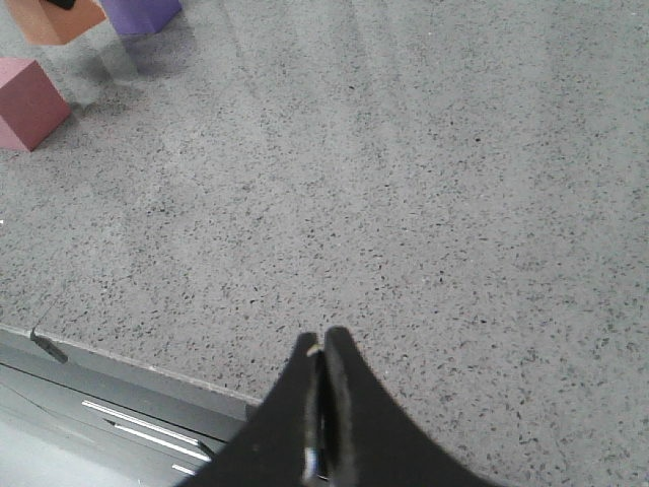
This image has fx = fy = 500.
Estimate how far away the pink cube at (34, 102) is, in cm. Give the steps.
Real size ≈ 7.7 cm
Edges: (34, 61), (34, 147)
Size in pixels = 147 − 61 = 86 px
Depth = focal length × real size ÷ size in pixels = 500 × 7.7 ÷ 86 = 44.8 cm
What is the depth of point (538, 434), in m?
0.219
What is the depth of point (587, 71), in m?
0.374
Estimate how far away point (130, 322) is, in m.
0.309
